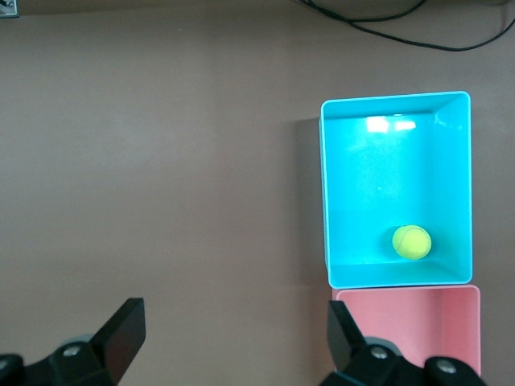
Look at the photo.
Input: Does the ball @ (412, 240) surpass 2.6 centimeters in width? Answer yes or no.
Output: Yes.
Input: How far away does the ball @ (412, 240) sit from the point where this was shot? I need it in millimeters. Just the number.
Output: 566
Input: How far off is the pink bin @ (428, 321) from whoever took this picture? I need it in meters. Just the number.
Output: 0.627
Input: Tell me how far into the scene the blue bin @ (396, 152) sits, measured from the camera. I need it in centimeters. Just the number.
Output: 61.2
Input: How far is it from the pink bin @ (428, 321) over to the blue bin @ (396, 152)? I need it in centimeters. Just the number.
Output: 34.9
